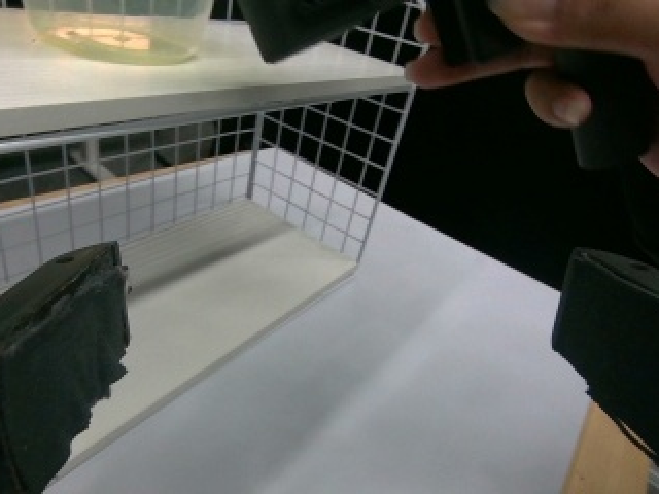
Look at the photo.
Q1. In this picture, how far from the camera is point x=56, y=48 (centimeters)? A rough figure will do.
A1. 19cm

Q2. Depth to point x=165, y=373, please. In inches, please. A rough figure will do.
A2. 11in

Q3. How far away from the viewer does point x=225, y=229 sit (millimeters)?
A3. 437mm

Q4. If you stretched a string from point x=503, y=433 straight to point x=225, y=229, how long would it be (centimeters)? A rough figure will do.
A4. 29cm

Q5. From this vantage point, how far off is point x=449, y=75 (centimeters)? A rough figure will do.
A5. 18cm

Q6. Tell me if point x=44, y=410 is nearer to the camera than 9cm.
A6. yes

